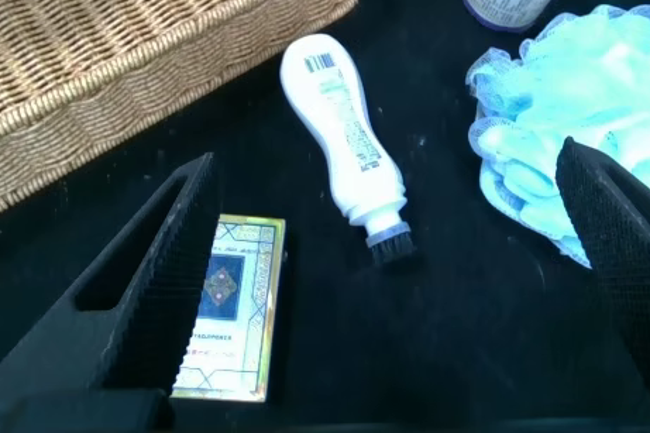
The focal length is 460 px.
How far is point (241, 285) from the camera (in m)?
0.246
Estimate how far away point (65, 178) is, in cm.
27.4
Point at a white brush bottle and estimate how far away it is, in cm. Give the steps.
Position in the image: (319, 72)
Edge pixels: (301, 38), (400, 255)
Span in the image = sqrt((400 - 301)^2 + (255 - 38)^2) = 239 px
Physical span ≈ 14.7 cm
Distance = focal length * physical span / span in the image = 460 * 14.7 / 239 = 28.3 cm
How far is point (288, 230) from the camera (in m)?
0.279
